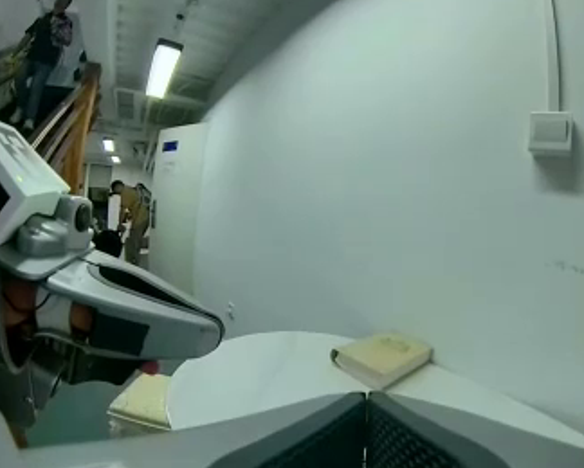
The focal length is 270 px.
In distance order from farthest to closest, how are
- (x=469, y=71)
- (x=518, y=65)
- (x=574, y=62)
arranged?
(x=469, y=71)
(x=518, y=65)
(x=574, y=62)

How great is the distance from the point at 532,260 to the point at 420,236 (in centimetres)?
29.6

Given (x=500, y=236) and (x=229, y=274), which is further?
(x=229, y=274)

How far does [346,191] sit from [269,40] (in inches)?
61.22

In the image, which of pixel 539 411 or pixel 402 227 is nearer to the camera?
pixel 539 411

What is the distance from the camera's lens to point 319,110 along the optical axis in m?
1.139

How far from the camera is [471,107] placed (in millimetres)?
553

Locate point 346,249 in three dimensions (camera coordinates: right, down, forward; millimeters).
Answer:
(185, 51, 922)

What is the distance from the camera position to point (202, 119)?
3399mm

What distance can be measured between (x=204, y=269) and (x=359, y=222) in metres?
2.136

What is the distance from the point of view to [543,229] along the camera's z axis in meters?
0.395

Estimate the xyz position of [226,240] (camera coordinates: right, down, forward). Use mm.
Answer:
(-496, 43, 2117)

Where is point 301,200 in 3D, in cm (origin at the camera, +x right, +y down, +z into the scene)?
(4.0, -14.5, 120.0)

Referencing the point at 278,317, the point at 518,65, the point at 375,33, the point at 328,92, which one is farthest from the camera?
the point at 278,317

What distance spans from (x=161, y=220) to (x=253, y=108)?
2.297 meters

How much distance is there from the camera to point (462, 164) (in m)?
0.571

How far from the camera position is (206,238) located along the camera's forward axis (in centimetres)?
267.9

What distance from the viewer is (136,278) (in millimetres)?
197

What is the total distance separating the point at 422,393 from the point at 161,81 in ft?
10.447

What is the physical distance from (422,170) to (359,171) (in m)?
0.256

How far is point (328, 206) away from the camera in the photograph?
40.60 inches

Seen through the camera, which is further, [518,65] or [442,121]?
[442,121]

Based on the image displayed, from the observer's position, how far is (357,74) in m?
0.946
